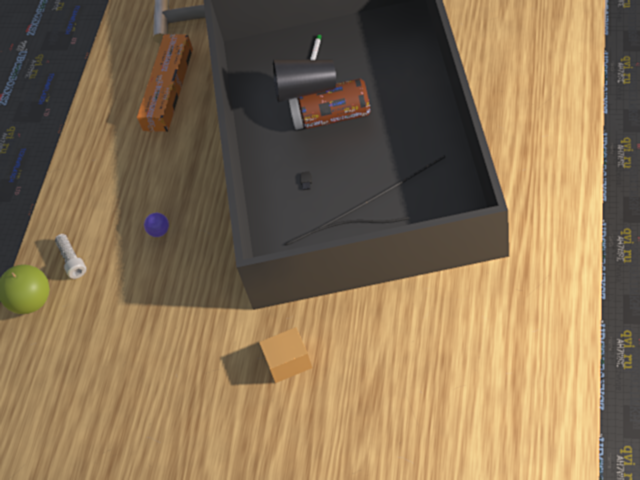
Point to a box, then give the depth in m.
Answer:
(165, 83), 1.968 m

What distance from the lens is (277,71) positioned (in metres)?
1.805

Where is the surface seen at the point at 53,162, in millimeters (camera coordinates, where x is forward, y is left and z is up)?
(1953, 466, 136)

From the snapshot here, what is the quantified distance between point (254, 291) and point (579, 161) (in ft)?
1.841

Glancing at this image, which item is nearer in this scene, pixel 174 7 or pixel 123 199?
pixel 123 199

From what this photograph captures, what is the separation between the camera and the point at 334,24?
2.039 m

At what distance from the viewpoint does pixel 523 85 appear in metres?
1.890

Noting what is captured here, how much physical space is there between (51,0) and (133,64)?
1.643 m

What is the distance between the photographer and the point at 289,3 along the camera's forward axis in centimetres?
200.6

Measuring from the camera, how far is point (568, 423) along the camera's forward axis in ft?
5.021

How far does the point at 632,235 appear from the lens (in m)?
2.729

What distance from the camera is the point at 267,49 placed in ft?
6.653

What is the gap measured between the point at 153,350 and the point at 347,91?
534mm

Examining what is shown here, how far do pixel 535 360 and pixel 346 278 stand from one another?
0.997ft

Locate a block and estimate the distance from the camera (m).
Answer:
[286,355], 1.608 m

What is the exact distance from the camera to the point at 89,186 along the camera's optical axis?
1.909m

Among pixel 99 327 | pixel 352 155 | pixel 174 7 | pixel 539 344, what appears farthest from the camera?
pixel 174 7

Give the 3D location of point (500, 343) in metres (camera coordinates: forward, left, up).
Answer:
(1.617, -0.261, -0.150)
